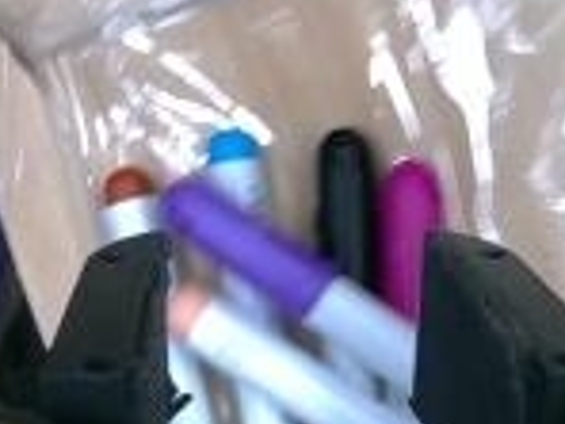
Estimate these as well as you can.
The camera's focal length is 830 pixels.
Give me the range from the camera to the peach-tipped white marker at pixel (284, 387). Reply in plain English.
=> That's 0.22 m.
